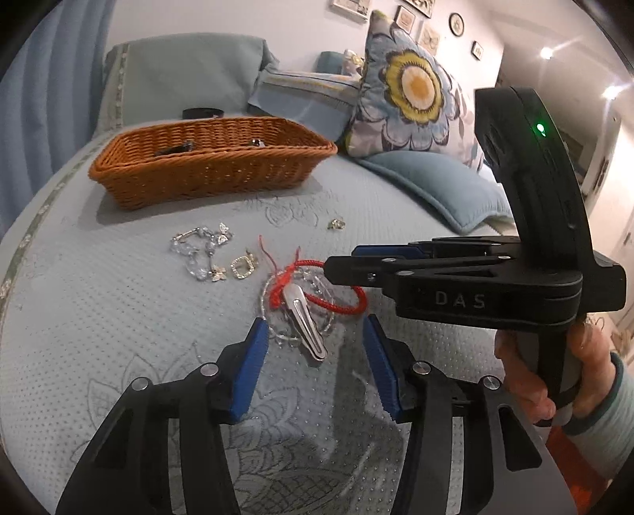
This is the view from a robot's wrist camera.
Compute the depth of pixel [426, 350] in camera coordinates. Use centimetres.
about 15.4 cm
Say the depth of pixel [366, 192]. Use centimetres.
about 35.7 cm
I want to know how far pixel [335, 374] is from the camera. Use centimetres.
about 13.1 cm
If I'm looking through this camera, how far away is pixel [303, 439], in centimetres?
about 10.0 cm
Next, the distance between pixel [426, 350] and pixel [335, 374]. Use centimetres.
about 7.1 cm
